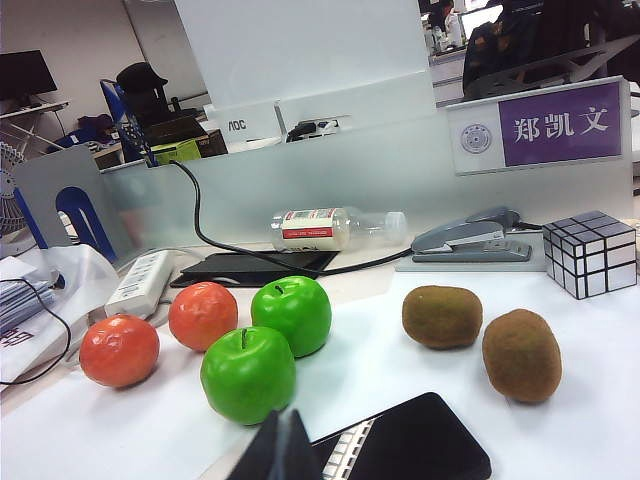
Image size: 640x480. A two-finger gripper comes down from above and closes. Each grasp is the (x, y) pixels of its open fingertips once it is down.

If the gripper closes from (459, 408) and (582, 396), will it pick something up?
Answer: No

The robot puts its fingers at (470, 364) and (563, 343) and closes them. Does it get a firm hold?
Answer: Yes

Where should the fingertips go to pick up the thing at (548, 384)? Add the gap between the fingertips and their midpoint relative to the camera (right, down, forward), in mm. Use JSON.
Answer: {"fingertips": [[468, 362], [577, 359]], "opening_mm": 74, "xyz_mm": [144, 90, 337]}

